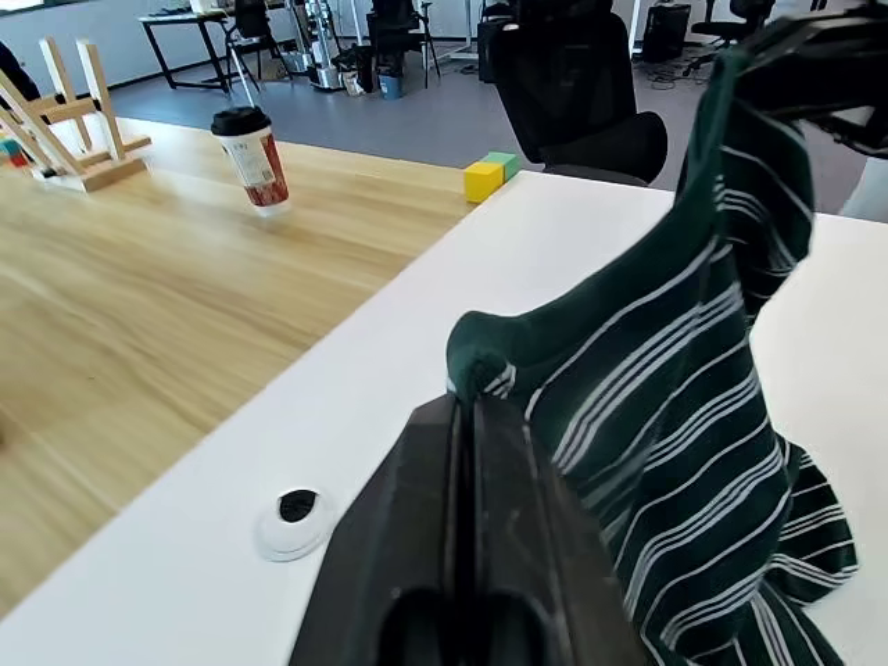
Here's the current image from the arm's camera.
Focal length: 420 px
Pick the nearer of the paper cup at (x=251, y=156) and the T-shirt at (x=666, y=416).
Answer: The T-shirt.
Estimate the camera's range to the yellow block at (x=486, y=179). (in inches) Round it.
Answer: 25 in.
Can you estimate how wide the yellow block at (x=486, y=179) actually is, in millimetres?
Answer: 61 mm.
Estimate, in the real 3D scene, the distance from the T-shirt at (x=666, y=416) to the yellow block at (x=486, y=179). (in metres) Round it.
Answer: 0.59 m.
